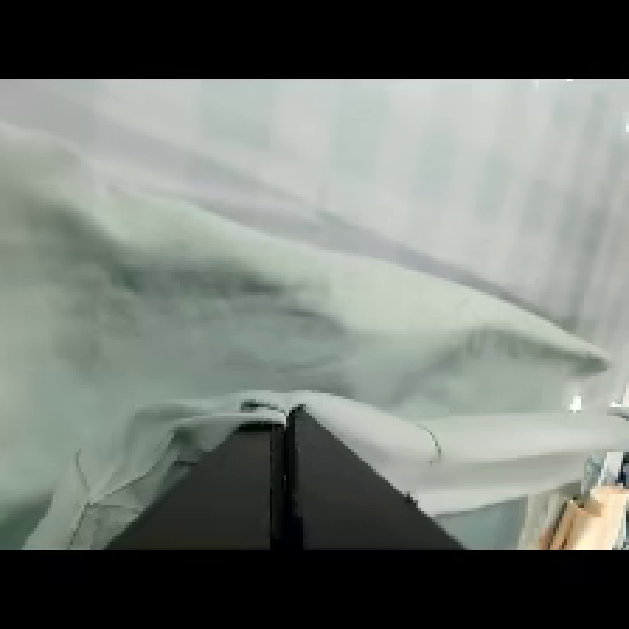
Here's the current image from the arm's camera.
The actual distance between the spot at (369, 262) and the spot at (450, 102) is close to 10cm.
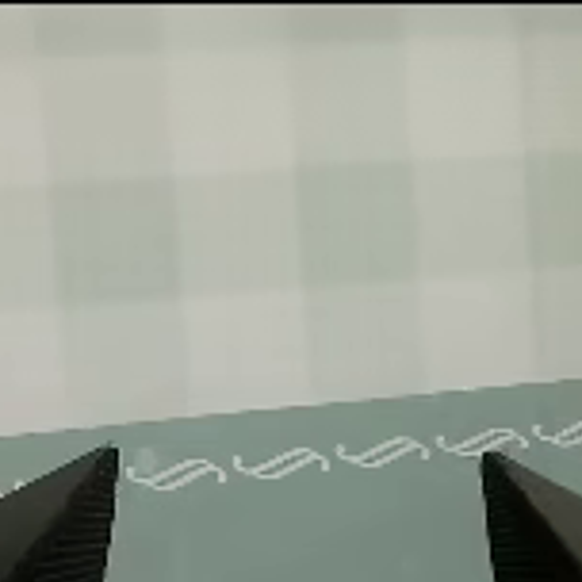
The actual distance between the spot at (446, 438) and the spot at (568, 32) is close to 14cm.
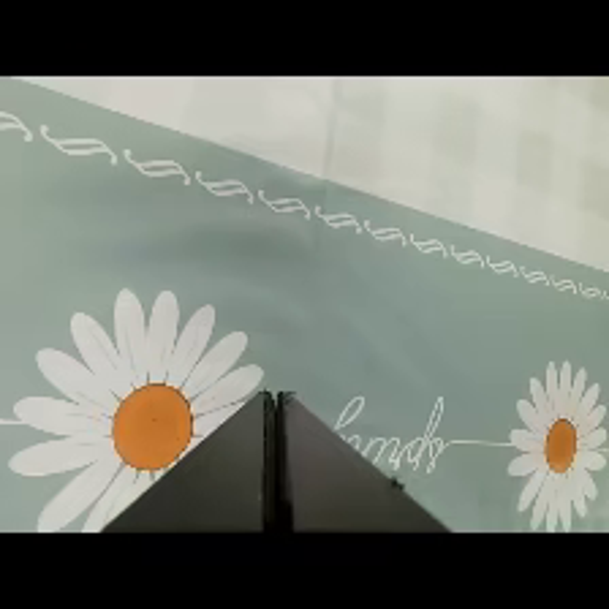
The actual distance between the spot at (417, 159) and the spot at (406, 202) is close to 3cm.
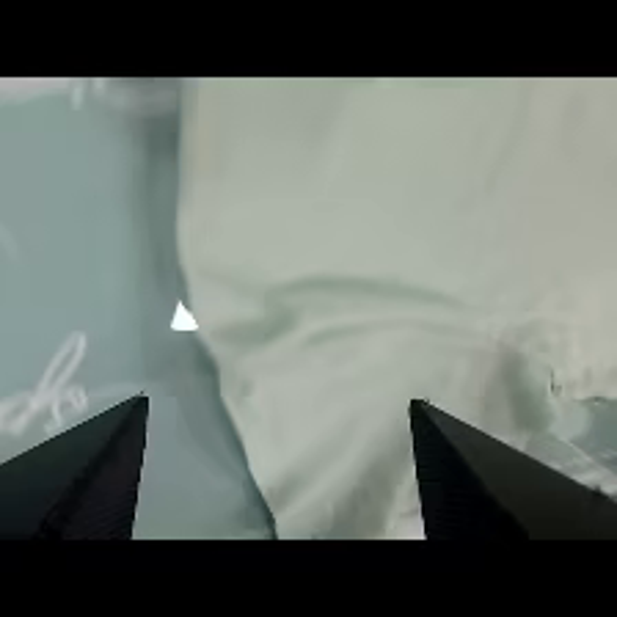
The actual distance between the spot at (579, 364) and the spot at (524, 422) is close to 5cm.
